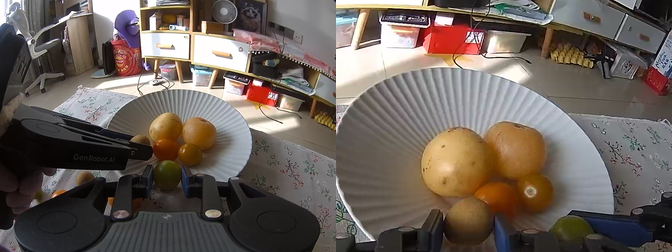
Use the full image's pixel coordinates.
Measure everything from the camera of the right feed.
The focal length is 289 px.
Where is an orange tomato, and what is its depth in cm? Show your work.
Position in the image: (496, 196)
Edges: (474, 194), (517, 201)
Size in the image = sqrt((517 - 474)^2 + (201 - 194)^2) = 44 px
Actual size ≈ 2.8 cm
Depth = focal length * actual size / size in the image = 289 * 2.8 / 44 = 18.4 cm
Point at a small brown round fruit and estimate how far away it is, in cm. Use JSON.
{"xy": [469, 221], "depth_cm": 13.8}
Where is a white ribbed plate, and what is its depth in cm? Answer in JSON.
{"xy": [384, 158], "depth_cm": 19.6}
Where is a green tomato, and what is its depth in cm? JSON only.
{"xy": [569, 227], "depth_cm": 14.4}
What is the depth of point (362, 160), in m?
0.18
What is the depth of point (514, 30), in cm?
113.4
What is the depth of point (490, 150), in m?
0.20
